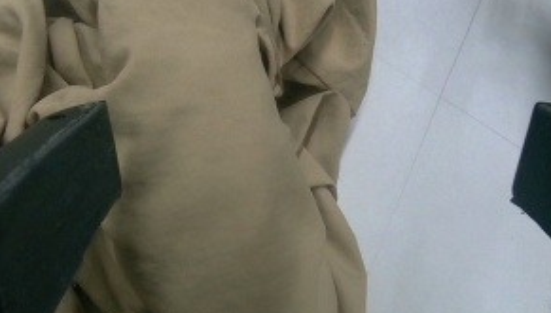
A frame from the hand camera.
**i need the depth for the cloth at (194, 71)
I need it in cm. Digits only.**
11.3

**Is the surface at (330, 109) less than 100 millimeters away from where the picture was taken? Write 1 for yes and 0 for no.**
0

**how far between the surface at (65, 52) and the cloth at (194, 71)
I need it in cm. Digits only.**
7.0

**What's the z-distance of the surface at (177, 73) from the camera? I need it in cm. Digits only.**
11.1

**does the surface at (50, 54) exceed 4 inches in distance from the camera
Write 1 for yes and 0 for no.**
1

